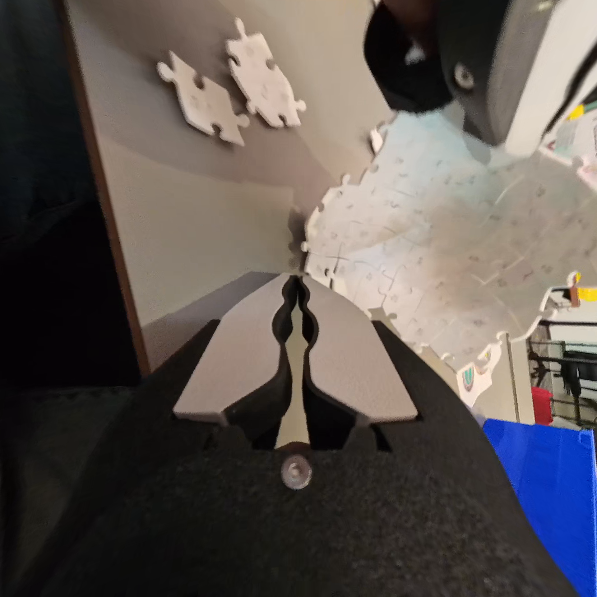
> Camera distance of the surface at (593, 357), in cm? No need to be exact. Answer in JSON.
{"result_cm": 331}
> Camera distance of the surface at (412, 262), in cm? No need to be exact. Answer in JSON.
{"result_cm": 17}
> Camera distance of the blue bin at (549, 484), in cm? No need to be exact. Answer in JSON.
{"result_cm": 26}
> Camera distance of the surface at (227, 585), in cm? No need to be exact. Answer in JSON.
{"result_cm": 4}
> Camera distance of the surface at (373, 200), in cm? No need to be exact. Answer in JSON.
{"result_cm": 15}
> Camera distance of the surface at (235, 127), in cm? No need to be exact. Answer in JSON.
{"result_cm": 13}
